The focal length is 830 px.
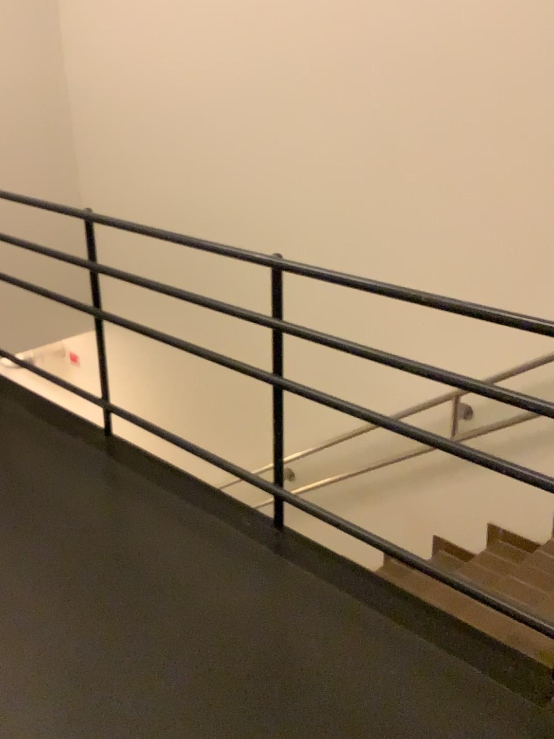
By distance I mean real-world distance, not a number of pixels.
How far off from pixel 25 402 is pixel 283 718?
2.06 meters

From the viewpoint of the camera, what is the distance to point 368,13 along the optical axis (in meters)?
3.23

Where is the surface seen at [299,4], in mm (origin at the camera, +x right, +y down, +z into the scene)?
(93, -1534, 3455)

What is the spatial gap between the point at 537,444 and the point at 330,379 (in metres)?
1.01

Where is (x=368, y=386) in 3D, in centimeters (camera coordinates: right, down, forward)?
(41, 8, 375)

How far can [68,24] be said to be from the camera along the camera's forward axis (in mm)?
4598

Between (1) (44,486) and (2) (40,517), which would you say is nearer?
(2) (40,517)

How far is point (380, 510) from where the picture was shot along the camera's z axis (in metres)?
4.05

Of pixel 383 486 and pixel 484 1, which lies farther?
pixel 383 486

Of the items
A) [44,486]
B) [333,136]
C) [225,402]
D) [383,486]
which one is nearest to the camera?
[44,486]

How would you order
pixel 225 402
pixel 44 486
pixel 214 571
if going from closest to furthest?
pixel 214 571, pixel 44 486, pixel 225 402

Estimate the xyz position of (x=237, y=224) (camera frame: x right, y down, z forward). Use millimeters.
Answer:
(-198, -722, 4107)

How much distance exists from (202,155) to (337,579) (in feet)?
8.20

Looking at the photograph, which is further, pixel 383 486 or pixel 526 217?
pixel 383 486

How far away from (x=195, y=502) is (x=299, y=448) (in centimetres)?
154

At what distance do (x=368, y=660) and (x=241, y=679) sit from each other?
1.06 ft

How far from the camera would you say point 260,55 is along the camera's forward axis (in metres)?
3.69

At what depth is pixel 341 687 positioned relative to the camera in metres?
2.00

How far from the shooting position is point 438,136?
318 centimetres

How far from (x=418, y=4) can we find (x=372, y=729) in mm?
2488

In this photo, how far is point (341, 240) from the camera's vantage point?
12.0ft

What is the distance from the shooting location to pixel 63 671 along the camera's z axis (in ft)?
6.73

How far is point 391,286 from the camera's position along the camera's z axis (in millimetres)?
2086
